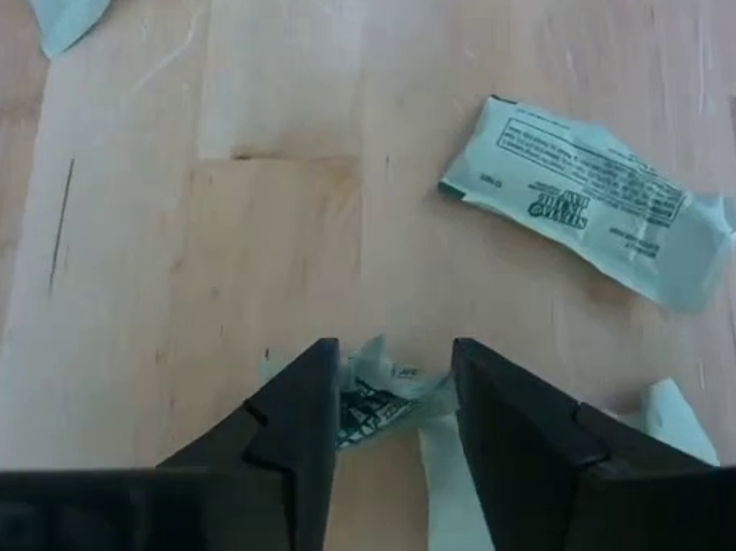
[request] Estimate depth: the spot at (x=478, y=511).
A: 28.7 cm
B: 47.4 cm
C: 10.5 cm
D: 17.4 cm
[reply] C
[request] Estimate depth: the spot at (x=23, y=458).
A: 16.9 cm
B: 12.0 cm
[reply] B
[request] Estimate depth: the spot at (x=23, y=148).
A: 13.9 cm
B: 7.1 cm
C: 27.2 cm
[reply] A
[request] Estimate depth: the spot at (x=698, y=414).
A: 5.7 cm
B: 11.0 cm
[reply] B
